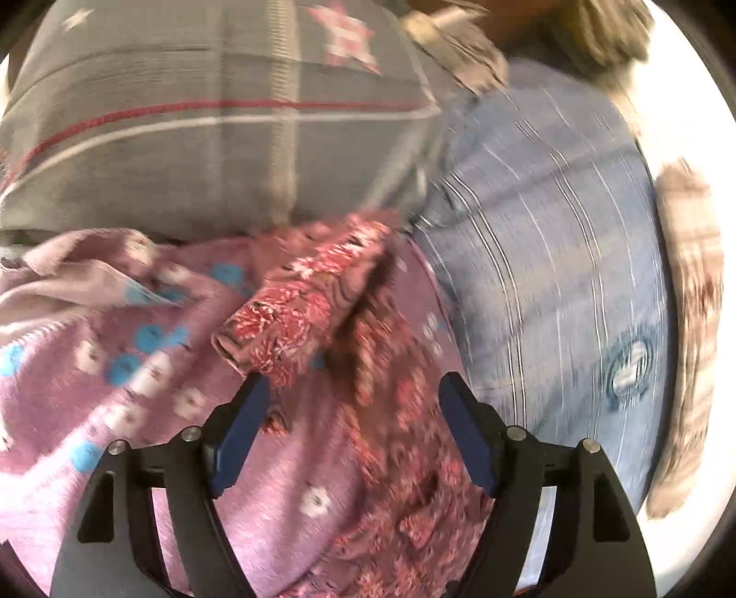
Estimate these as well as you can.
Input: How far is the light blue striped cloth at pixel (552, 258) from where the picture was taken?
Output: The depth is 32 centimetres.
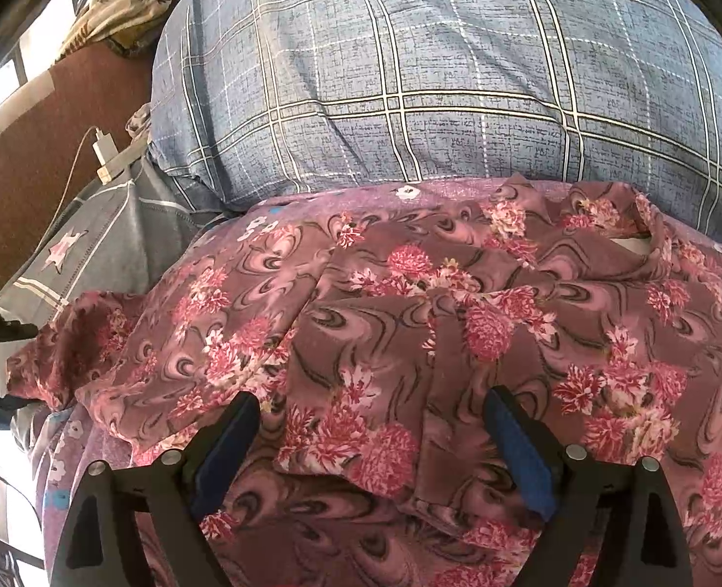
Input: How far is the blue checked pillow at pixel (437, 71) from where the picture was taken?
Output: The depth is 19 centimetres.
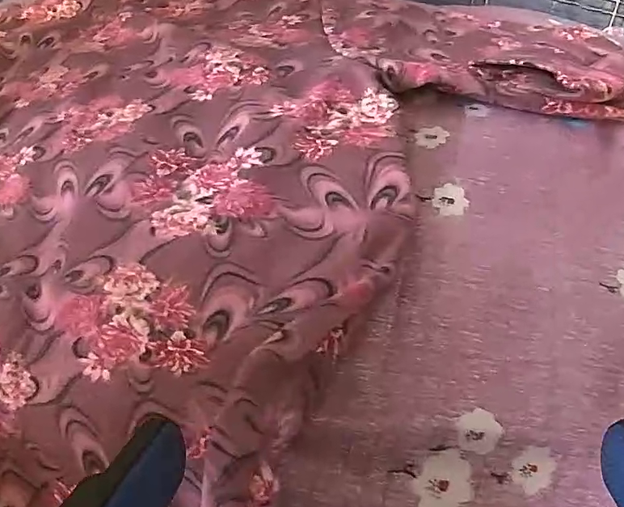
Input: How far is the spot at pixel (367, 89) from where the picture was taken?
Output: The depth is 26 centimetres.
